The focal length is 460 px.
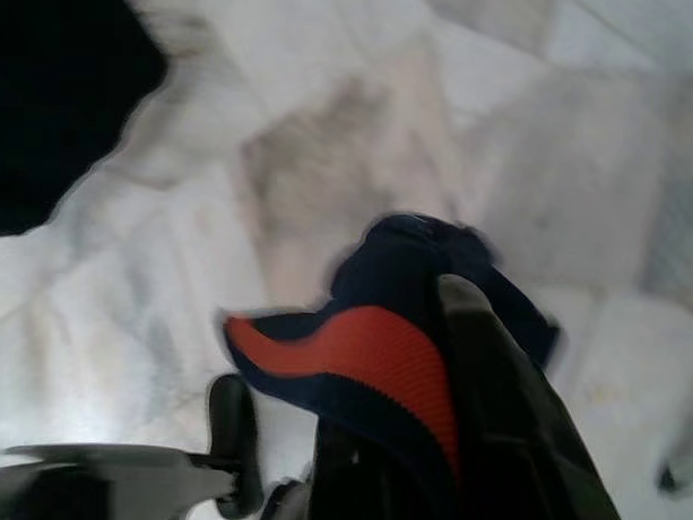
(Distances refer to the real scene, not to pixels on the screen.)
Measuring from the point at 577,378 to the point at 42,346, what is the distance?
827mm

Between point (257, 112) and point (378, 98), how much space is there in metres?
0.201

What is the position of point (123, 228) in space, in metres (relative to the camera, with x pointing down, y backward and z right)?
(-0.051, -0.761, -0.369)

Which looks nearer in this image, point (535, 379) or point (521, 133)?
point (535, 379)

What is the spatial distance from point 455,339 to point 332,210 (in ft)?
2.096

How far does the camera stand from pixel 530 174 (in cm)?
65.7

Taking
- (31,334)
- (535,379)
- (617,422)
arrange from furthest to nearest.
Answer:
1. (31,334)
2. (617,422)
3. (535,379)

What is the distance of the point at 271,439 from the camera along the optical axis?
671mm

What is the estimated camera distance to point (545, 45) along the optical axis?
2.248 ft

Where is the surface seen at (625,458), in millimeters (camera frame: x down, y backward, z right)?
(260, -599, 366)

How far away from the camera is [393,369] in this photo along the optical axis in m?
0.063

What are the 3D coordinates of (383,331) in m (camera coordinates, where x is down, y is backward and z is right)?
(0.011, -0.068, 0.006)

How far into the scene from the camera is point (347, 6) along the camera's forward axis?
749 mm

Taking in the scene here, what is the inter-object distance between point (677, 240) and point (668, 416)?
0.234 meters

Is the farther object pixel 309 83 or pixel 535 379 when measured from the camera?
pixel 309 83

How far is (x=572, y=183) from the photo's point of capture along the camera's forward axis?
0.648 metres

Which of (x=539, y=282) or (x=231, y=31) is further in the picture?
(x=231, y=31)

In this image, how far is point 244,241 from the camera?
719 millimetres

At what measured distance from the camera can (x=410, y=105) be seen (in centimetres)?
69.9

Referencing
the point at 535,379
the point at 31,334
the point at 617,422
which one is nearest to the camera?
the point at 535,379

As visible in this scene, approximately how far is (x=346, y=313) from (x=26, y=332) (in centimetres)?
88.4

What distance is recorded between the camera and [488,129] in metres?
0.675

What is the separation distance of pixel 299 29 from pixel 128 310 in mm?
541
